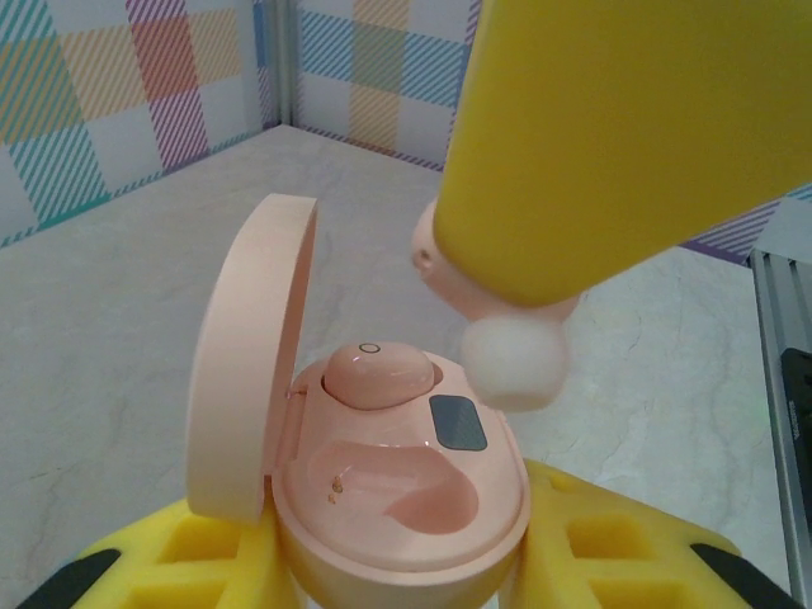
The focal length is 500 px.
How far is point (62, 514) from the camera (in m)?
0.30
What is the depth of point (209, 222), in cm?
56.5
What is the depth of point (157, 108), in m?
0.64
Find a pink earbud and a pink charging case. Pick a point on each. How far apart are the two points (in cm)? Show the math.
Pink earbud: at (371, 374), depth ≈ 8.8 cm
Pink charging case: at (393, 476), depth ≈ 7.4 cm
Difference in the image plane ≈ 1.4 cm
Depth difference = 8.8 - 7.4 = 1.4 cm
Distance = √(difference in the image plane² + depth difference²) = √(1.4² + 1.4²) = 2.0 cm
